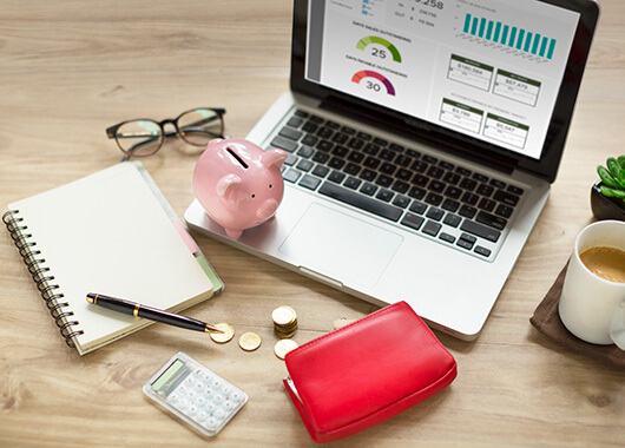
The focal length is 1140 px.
Operator: Does the gap between the lens and pixel (201,21) exceed 300 centimeters? Write 1 for yes and 0 for no.
Robot: 0
Operator: How far off is the laptop keyboard @ (397,183) from whoever took this picture? No need to be exact.
Robot: 113 centimeters.
Operator: distance from camera to the black pen @ (150,313)? No need to be exact.
Robot: 103 centimeters.
Operator: Estimate the distance from the camera to the spiral notebook @ (109,251). No need to be exact.
Robot: 108 centimeters.
Operator: Check which of the red wallet @ (367,373) and the eyeglasses @ (156,131) is farther from the camera.
Robot: The eyeglasses.
